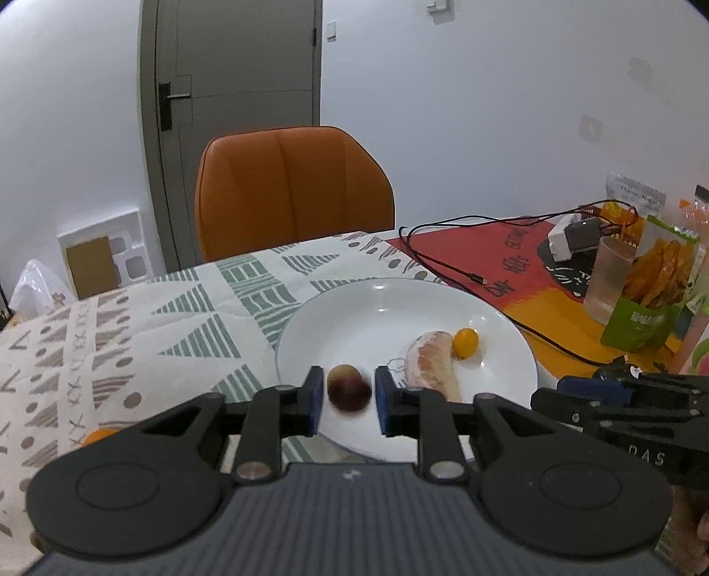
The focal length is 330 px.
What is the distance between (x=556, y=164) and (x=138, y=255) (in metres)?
1.659

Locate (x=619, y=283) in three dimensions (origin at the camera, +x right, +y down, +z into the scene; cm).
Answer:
(32.4, -1.5, 30.2)

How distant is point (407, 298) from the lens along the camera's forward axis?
0.319 meters

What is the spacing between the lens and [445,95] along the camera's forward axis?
84.7 cm

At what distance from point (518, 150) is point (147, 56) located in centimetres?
149.1

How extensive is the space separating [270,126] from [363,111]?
1.602 feet

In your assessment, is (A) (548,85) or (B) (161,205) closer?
(A) (548,85)

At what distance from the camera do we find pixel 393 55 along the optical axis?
95.3 cm

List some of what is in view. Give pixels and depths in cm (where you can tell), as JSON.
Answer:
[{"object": "white plate", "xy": [354, 310], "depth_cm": 30.8}, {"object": "pomelo segment", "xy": [432, 363], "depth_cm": 24.9}, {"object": "small round fruit", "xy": [348, 389]}, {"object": "yellow kumquat", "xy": [465, 342], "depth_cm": 27.2}, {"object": "patterned desk", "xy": [132, 310], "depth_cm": 32.6}]

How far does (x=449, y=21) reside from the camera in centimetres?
69.8

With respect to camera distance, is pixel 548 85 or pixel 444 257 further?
pixel 548 85

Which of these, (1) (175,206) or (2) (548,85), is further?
(1) (175,206)

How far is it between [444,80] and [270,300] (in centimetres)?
89.5

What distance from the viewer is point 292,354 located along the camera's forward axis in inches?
9.65

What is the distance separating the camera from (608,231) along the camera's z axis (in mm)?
417

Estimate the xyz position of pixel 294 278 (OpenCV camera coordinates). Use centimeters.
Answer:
(-6.7, -2.0, 38.6)

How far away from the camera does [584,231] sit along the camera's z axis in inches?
17.31

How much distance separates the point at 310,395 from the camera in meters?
0.109
